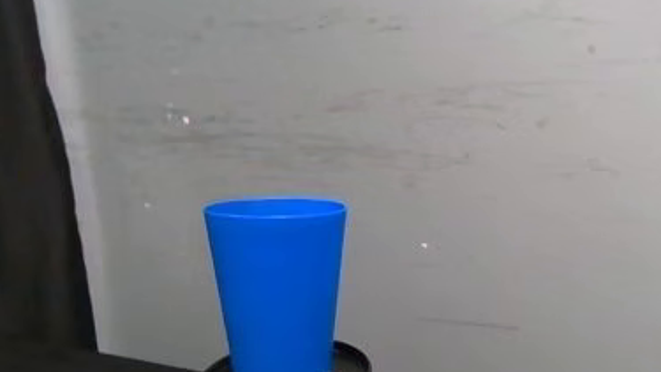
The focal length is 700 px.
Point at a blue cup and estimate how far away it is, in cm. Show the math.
Location: (277, 247)
Edge pixels: (221, 297), (335, 297)
Size in pixels = 335 - 221 = 114 px
Actual size ≈ 4.8 cm
Distance = focal length · actual size / size in pixels = 700 · 4.8 / 114 = 29.5 cm
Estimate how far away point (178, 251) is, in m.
0.945
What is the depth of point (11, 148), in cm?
87.7
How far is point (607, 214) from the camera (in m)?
0.702
